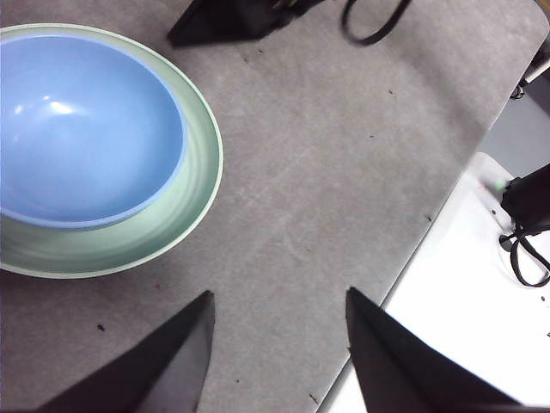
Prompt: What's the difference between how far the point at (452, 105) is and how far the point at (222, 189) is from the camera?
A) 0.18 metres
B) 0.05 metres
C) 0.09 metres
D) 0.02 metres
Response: A) 0.18 metres

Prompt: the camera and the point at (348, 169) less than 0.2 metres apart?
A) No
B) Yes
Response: A) No

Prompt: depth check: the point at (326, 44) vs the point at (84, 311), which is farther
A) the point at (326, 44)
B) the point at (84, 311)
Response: A) the point at (326, 44)

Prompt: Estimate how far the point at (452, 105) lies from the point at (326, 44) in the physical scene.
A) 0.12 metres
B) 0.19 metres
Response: B) 0.19 metres

